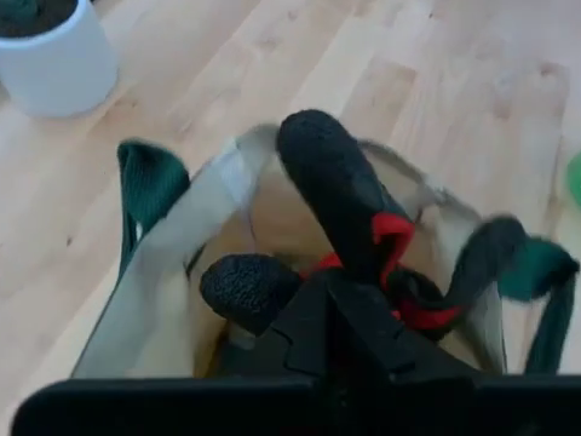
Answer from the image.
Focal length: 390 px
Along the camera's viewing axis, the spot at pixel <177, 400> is 0.04 m out.
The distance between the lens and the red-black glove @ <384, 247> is 0.10 m.
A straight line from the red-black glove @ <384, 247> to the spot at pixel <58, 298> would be 0.25 m long.
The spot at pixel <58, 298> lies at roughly 0.26 m from the camera.
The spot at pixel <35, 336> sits 0.25 m from the camera.
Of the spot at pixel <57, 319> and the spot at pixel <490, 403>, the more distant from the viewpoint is the spot at pixel <57, 319>.
